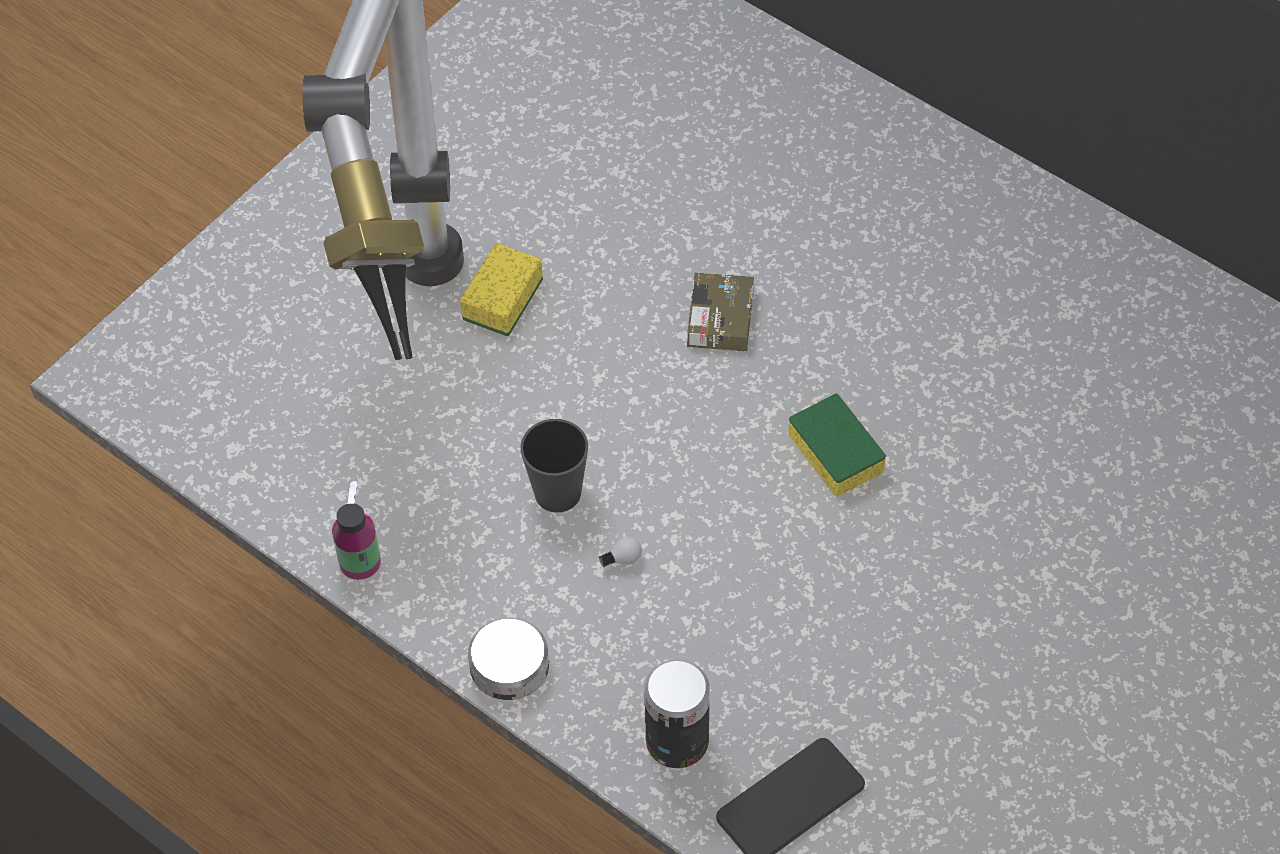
In this photo, does the cup at column 555, row 463 lie less than 5.6 m from the point the shot was taken from? Answer yes or no.
Yes
How far from the camera would you say the sponge at column 836, row 444 is?
~2.83 m
Pixel column 867, row 788 vs pixel column 377, row 845: is the first one nearer the camera? Answer yes or no.
Yes
how far away is pixel column 157, row 621 from the camera in this shot
~3.59 m
How do pixel column 641, row 445 and pixel column 640, row 852 compare, which is closer to the camera?
Pixel column 641, row 445
